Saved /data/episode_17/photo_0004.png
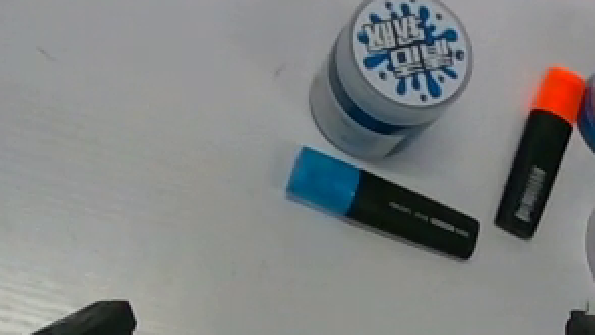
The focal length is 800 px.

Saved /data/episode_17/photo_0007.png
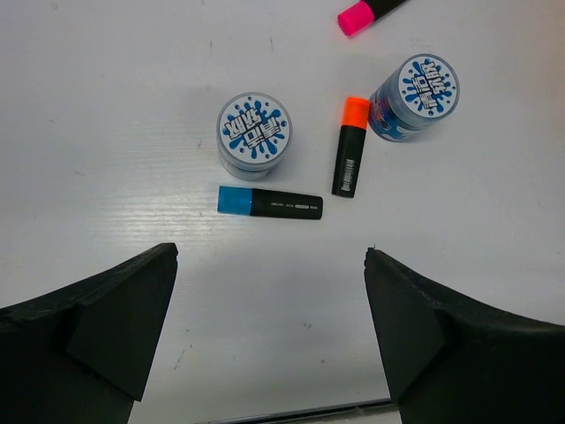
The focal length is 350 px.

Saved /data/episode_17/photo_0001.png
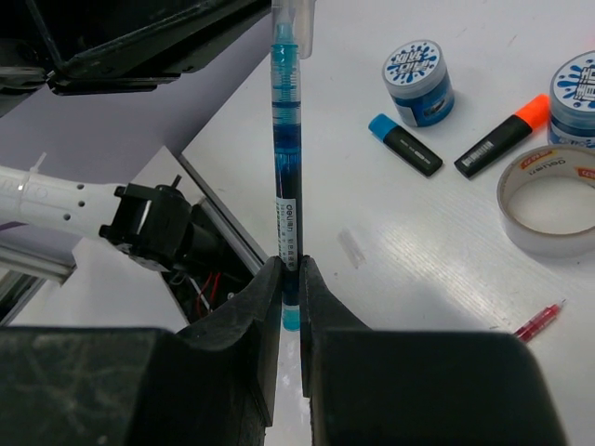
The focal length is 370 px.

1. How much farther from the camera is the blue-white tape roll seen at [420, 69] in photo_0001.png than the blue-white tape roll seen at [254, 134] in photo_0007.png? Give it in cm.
8.4 centimeters.
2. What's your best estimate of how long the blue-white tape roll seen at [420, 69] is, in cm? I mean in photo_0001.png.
9.2 centimeters.
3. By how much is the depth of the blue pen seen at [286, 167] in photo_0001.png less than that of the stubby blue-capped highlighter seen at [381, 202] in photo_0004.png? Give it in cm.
28.0 centimeters.
